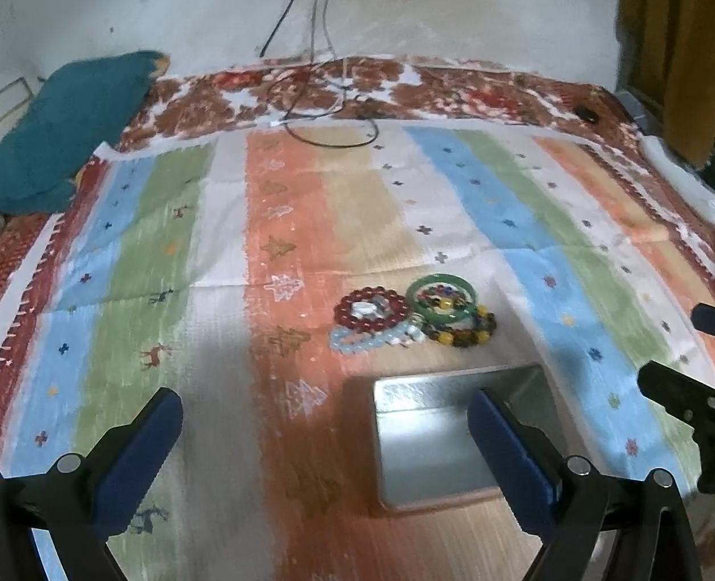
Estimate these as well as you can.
Input: Distance from camera: which is greater, the spot at (305, 451) or the spot at (322, 84)? Reply in plain English.
Output: Of the pair the spot at (305, 451) and the spot at (322, 84), the one farther out is the spot at (322, 84).
Input: Which one is closer up, the teal pillow or the spot at (76, 261)? Reply in plain English. (Use 'absent' if it's out of view.)
Output: Between the teal pillow and the spot at (76, 261), the one that comes first in depth is the spot at (76, 261).
Input: Give the pixel coordinates of the floral sheet. (Use 'absent' if it's out of view.)
Output: (377, 83)
Input: At which pixel can you see a grey metal box, and how far away, in inches? (Use 'absent' if it's out of view.)
Output: (440, 437), 10.7 inches
